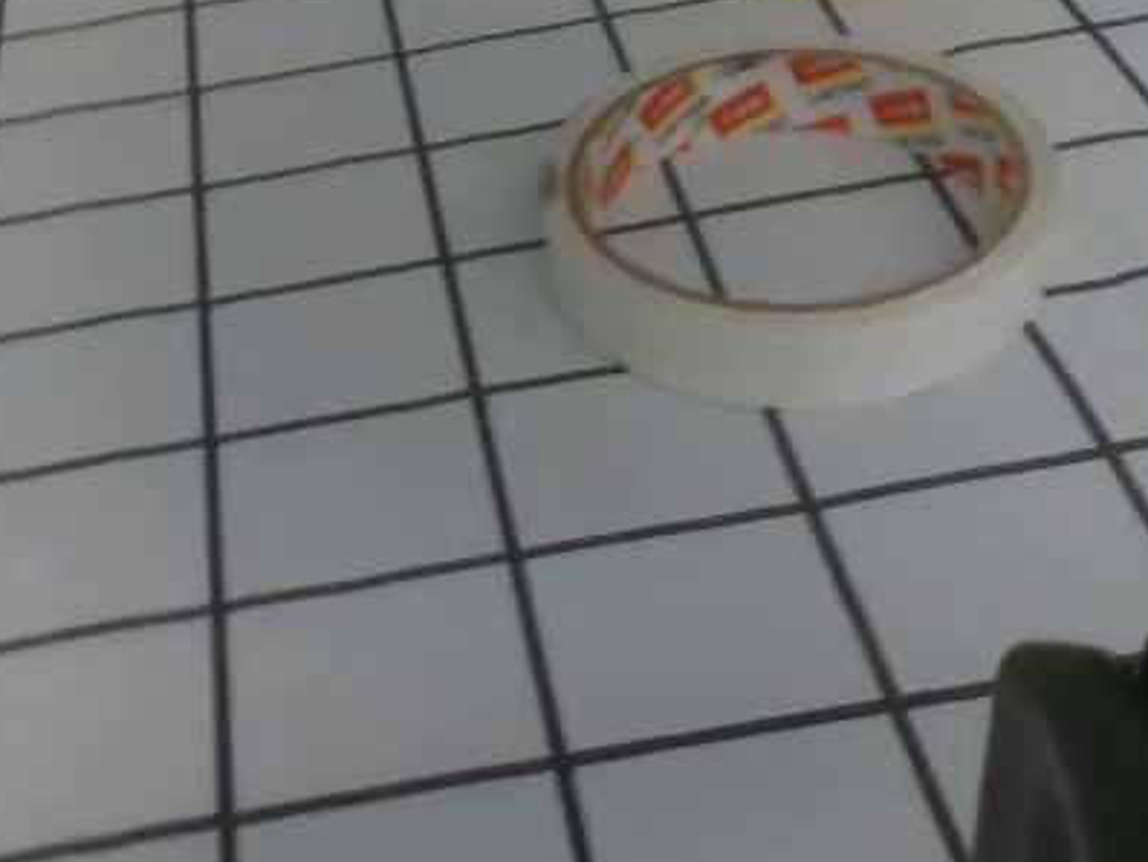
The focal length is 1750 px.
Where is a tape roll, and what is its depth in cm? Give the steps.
Location: (903, 339)
Opposite edges: (545, 224), (1048, 224)
Span in the image = 1048 - 545 = 503 px
True span ≈ 9.3 cm
Depth = focal length × true span / span in the image = 1750 × 9.3 / 503 = 32.4 cm
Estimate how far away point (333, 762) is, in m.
0.27
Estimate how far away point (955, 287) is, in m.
0.31
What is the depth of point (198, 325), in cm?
35.9
